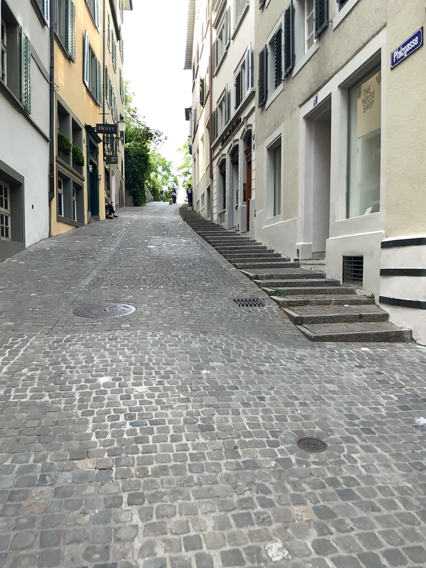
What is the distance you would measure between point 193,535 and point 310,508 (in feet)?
1.92

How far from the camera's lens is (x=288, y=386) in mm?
3703

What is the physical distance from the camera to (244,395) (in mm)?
3467

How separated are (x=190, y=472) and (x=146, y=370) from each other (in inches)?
57.2

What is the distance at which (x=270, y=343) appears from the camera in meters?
4.76

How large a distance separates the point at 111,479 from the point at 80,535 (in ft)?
1.33

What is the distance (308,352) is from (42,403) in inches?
99.6

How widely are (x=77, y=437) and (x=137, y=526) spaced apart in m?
0.87

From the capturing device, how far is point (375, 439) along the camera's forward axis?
293 centimetres

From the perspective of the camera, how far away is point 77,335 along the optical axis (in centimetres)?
454

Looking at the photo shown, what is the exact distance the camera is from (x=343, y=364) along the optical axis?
4.35 meters

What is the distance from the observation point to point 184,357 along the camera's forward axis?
4188mm

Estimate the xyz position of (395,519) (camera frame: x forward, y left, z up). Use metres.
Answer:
(2.16, -0.84, -1.11)

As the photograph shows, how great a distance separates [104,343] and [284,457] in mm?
2245

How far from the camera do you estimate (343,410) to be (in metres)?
3.33

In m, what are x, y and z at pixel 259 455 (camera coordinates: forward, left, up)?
(2.67, -0.27, -1.00)

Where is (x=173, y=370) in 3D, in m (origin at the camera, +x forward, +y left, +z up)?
(3.86, 0.32, -0.76)

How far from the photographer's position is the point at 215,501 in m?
2.23
